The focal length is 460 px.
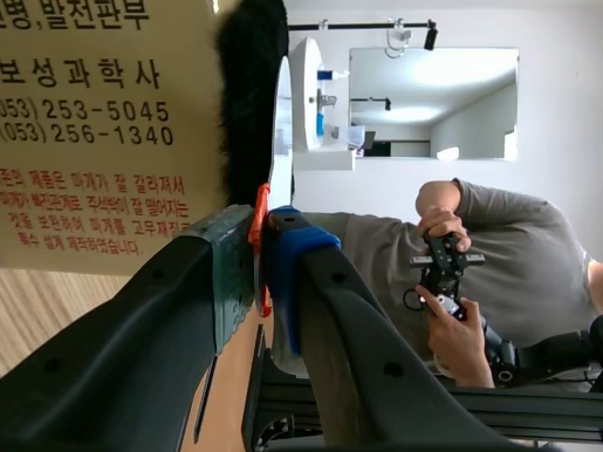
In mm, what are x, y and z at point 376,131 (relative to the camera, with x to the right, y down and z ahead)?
(435, -549, 2644)

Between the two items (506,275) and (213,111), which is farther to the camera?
(506,275)

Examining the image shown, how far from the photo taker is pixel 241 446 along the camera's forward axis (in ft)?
2.18

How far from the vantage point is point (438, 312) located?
0.78 meters

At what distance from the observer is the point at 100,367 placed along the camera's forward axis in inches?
2.46

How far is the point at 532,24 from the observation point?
218.2cm

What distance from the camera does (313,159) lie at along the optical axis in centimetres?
222.9

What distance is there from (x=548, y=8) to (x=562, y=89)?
1.311 feet

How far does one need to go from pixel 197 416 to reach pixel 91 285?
0.755 ft

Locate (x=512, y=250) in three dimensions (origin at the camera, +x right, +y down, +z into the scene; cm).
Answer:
(44.1, 5.0, 95.3)

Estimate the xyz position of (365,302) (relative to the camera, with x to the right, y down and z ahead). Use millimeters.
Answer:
(11, 13, 79)

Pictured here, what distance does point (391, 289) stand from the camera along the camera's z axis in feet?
3.02

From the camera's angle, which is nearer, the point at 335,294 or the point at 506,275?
the point at 335,294

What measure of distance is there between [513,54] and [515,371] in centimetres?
191.3

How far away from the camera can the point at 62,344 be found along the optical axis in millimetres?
66

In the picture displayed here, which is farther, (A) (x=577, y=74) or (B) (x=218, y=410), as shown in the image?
(A) (x=577, y=74)

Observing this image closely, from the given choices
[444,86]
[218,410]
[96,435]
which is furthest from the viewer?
[444,86]

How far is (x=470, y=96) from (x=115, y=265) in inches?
107.36

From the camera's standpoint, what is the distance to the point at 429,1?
2.16 metres

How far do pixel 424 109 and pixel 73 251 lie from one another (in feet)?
8.76

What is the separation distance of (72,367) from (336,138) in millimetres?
2392

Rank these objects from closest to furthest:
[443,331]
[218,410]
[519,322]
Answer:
1. [218,410]
2. [443,331]
3. [519,322]

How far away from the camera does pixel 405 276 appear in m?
0.92
